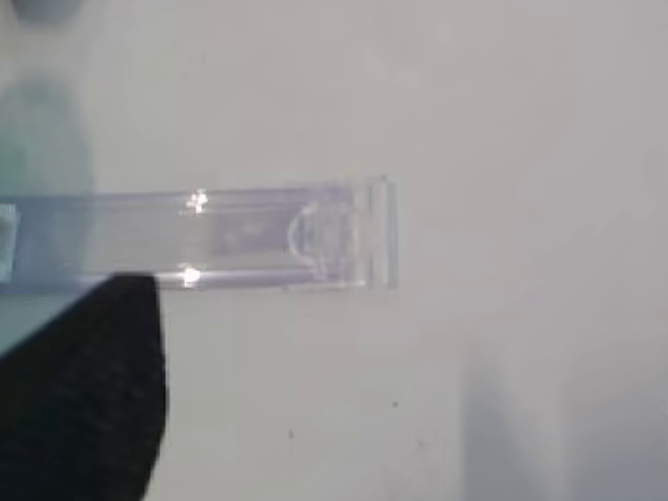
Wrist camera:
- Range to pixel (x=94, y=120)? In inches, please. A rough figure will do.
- 14 inches, roughly.
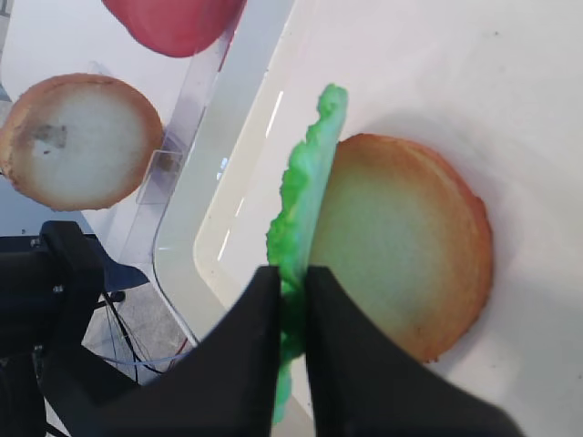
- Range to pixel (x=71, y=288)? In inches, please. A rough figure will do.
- 16 inches, roughly.
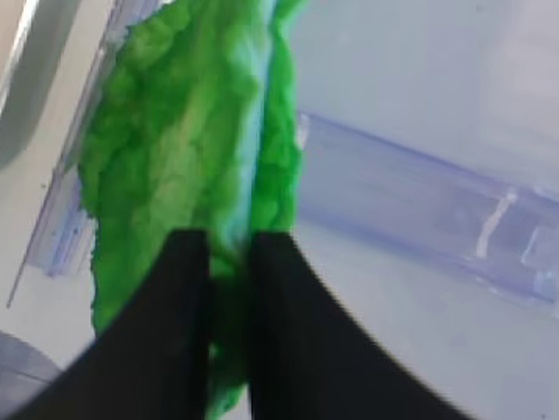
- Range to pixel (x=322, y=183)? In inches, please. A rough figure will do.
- 10 inches, roughly.
